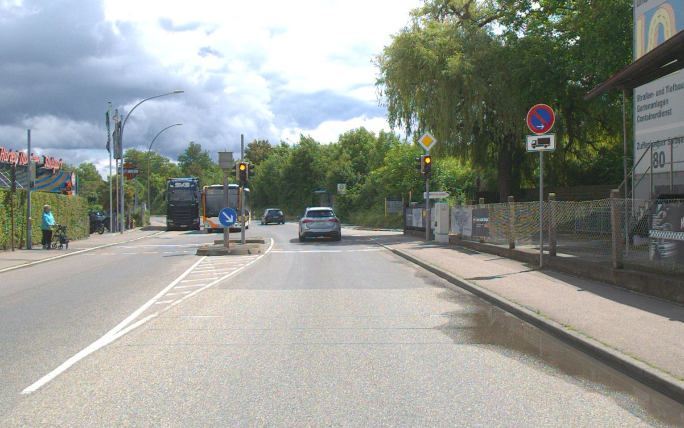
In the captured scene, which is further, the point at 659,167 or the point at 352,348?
the point at 659,167

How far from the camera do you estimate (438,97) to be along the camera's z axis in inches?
1288

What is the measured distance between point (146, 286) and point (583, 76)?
23.0 metres

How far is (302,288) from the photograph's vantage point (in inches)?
533

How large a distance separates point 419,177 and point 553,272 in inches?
1642

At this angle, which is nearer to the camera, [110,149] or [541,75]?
[541,75]

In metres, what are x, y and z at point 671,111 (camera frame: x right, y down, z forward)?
(9.39, -2.78, 20.24)

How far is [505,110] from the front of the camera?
31.9 metres

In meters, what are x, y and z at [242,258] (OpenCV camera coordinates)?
(-3.02, 1.28, 22.02)

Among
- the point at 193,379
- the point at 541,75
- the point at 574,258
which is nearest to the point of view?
the point at 193,379

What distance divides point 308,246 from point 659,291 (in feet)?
60.4

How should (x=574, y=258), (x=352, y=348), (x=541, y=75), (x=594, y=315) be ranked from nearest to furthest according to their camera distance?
(x=352, y=348), (x=594, y=315), (x=574, y=258), (x=541, y=75)

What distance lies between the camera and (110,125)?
47173 mm

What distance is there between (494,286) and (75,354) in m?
7.47

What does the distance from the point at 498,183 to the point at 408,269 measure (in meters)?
24.2

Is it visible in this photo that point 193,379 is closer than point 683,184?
Yes

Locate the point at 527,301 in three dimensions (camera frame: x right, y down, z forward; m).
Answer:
(2.76, 1.24, 10.66)

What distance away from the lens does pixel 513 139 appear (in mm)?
38284

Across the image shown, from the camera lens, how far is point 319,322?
374 inches

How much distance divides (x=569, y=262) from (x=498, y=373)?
8.09m

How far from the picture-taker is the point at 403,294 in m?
12.6

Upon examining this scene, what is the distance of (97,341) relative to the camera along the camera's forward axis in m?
8.20

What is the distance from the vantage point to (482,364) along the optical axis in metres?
6.96
